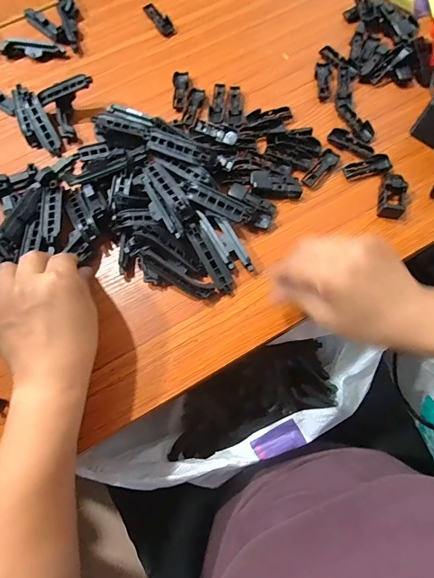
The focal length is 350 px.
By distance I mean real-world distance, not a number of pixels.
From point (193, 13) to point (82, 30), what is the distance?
0.463 ft

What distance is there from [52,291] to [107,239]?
0.372ft

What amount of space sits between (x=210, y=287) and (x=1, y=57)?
397 millimetres

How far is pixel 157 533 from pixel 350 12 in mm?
684

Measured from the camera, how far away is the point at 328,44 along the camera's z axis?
1.369 ft

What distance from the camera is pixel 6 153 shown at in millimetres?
390

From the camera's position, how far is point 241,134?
37.8cm

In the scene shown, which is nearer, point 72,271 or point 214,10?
point 72,271

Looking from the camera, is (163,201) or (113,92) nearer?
(163,201)

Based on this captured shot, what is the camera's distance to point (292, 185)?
353 millimetres

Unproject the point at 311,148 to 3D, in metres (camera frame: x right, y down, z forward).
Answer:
(0.103, -0.153, 0.382)

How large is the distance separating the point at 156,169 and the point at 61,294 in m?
0.161

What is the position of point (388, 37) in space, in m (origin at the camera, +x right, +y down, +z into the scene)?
(0.198, -0.291, 0.405)

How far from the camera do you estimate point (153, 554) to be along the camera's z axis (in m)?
0.439

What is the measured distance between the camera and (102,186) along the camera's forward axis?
1.172 ft

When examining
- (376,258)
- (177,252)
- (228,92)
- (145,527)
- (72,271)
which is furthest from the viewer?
(145,527)

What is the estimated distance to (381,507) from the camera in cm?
21.1

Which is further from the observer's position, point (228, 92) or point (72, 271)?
point (228, 92)

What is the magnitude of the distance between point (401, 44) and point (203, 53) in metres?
0.226

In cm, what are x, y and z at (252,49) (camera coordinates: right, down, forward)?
(4.3, -29.1, 42.5)

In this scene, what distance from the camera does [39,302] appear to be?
0.810 ft

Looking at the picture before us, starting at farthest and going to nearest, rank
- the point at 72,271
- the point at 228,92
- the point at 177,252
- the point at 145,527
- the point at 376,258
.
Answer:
the point at 145,527, the point at 228,92, the point at 177,252, the point at 72,271, the point at 376,258

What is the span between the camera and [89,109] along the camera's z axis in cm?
39.8
